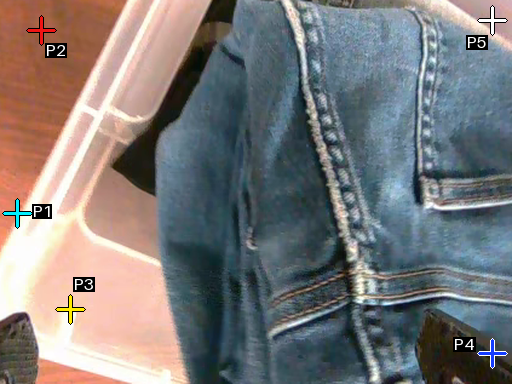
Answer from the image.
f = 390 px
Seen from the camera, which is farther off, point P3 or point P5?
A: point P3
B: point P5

B

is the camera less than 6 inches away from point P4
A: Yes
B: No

A

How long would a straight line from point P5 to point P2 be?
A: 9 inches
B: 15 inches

B

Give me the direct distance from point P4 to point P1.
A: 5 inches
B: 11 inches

B

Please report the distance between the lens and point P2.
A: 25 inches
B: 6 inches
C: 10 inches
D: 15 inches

C

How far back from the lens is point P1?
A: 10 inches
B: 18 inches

A

